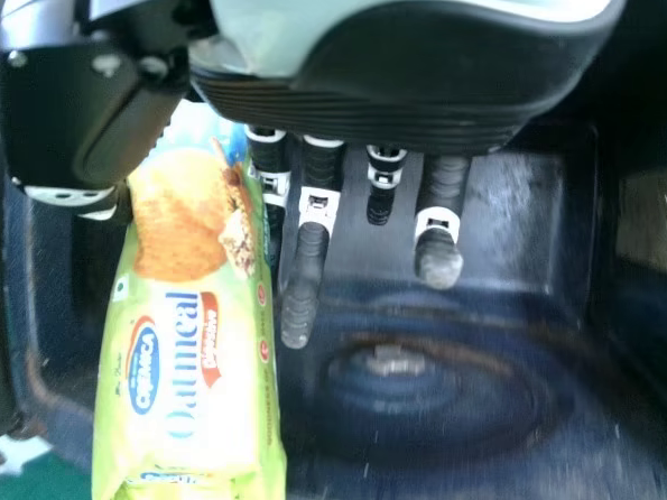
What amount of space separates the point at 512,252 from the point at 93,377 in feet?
1.10

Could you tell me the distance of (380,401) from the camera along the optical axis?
0.20m

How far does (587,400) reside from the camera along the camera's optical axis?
0.574ft

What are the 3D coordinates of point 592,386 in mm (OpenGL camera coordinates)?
(142, -78, -192)

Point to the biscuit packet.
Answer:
[190, 376]

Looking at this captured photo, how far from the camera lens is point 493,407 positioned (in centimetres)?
18.7

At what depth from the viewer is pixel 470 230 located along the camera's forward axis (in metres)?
0.36

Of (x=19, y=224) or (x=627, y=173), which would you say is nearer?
(x=19, y=224)

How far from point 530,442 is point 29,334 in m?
0.23

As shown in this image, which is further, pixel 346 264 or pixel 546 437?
pixel 346 264

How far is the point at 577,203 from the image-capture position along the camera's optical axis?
31.3cm

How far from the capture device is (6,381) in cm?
15.4

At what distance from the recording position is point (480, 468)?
13.4 cm

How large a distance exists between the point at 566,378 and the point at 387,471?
0.451 feet

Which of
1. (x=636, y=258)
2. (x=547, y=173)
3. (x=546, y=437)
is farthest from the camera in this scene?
(x=547, y=173)

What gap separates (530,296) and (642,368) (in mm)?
160

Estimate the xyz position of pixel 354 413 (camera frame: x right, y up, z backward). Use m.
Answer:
(0.010, -0.079, -0.189)

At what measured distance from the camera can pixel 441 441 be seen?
0.16m
